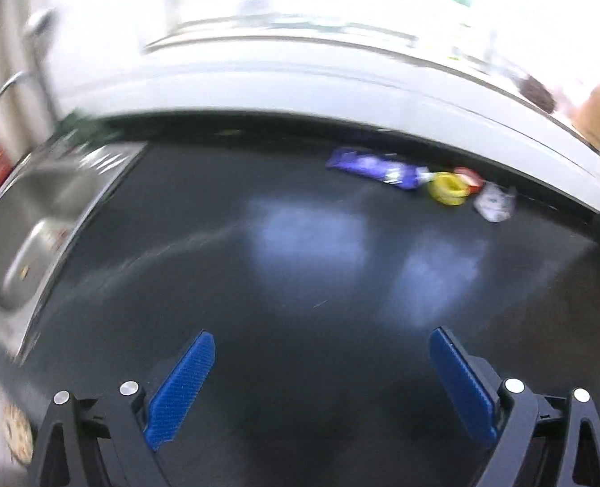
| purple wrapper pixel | x=373, y=169 |
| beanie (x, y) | Not in this picture |
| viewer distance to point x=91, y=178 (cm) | 36 |
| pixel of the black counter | x=318, y=276 |
